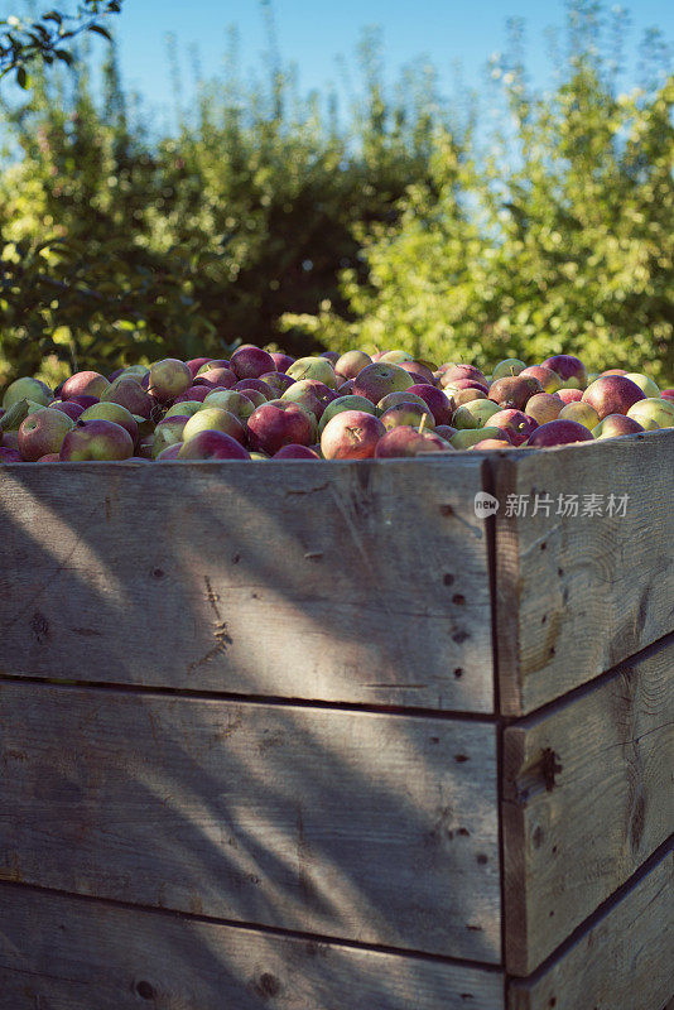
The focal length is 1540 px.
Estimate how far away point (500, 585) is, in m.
1.36
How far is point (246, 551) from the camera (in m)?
1.46
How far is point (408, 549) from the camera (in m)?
1.40
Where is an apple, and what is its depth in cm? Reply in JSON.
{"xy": [409, 443], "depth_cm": 153.6}
